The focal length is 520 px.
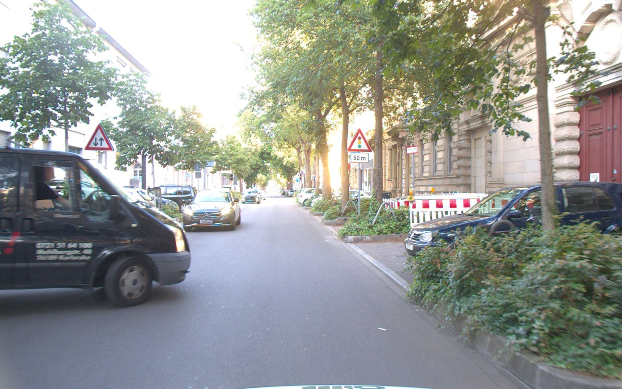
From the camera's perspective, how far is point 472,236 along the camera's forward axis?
727 centimetres

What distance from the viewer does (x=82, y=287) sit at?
665cm

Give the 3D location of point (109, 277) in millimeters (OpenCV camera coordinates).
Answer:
(-3011, 1202, 7610)

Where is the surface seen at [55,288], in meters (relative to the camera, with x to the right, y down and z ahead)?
(-3.27, 1.15, 6.56)

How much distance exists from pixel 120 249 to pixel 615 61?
13.0 m

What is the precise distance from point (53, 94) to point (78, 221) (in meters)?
8.55

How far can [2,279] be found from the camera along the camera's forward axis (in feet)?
20.5

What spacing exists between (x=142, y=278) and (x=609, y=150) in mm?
12514

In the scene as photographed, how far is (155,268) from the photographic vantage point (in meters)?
7.19

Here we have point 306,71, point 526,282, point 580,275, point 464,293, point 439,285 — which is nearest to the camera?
point 580,275

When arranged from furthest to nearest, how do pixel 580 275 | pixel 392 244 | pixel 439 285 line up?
pixel 392 244 > pixel 439 285 > pixel 580 275

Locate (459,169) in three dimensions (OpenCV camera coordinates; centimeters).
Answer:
(664, -95, 2422)

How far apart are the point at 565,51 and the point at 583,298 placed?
4235mm

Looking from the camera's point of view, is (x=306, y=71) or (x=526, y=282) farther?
(x=306, y=71)

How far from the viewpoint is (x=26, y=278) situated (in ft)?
20.8

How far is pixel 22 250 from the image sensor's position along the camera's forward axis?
20.6 ft

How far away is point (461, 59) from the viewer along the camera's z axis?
769 centimetres

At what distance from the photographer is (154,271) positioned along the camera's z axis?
7.08 m

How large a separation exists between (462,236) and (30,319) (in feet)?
18.6

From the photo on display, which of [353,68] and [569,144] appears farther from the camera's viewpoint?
[569,144]

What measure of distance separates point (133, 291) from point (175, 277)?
560 millimetres

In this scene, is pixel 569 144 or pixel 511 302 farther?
pixel 569 144

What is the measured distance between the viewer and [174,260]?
279 inches
